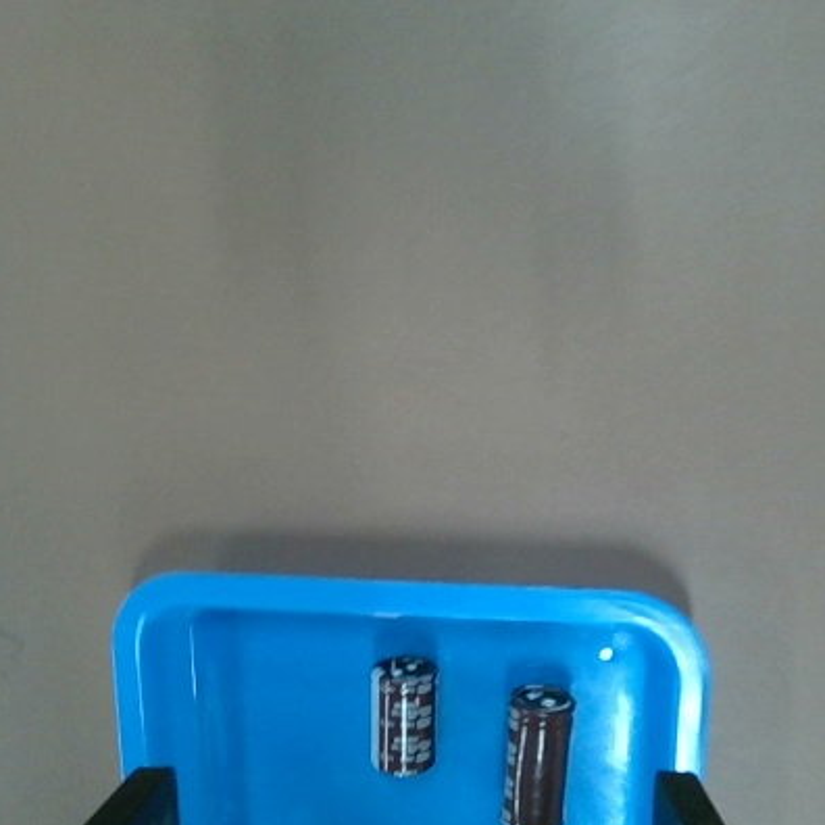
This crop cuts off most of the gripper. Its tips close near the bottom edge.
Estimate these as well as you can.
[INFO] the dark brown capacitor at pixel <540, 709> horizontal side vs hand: right
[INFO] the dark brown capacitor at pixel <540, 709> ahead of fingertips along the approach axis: 7.1 in
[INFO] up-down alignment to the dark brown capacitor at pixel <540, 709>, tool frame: 1.6 in down
